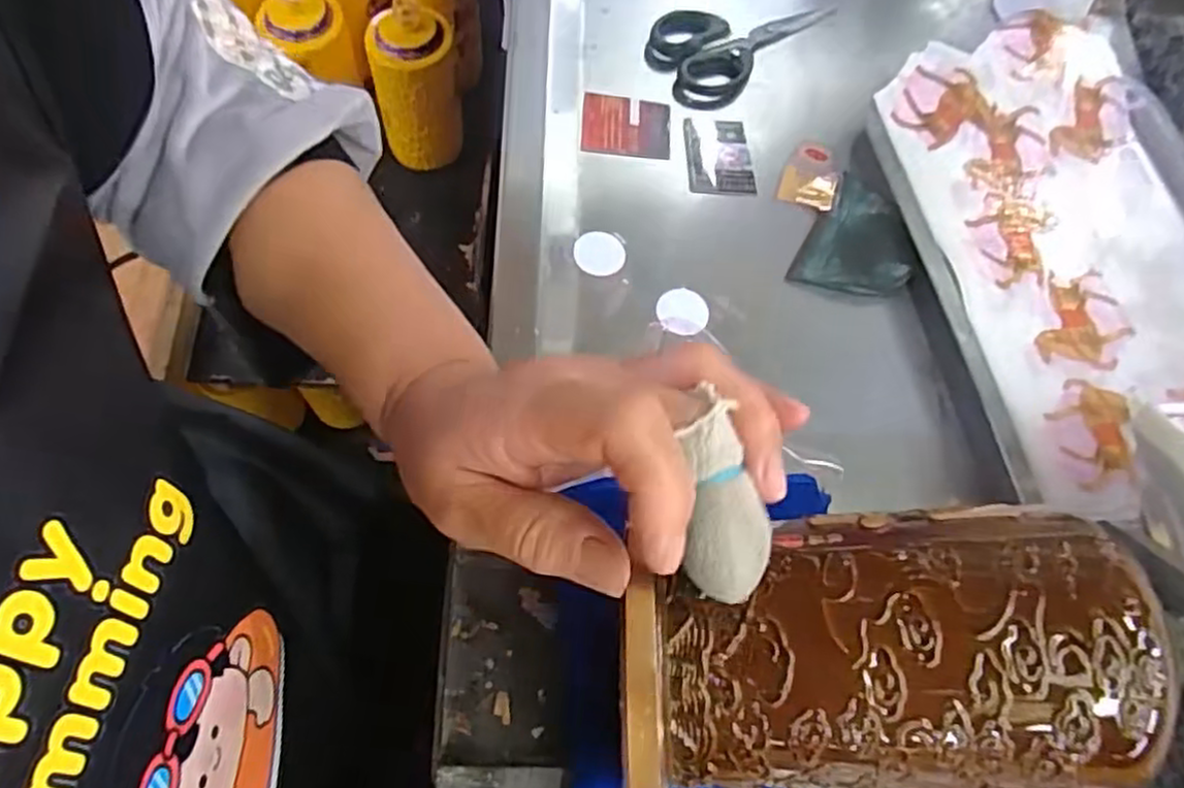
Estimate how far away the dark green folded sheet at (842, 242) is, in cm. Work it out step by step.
Edges: (859, 178), (798, 285)
True span ~ 6.9 cm
Span in pixels = sqrt((859 - 798)**2 + (285 - 178)**2) = 123 px
Focal length ~ 740 px
Depth = focal length * true span / span in pixels = 740 * 6.9 / 123 = 41.5 cm
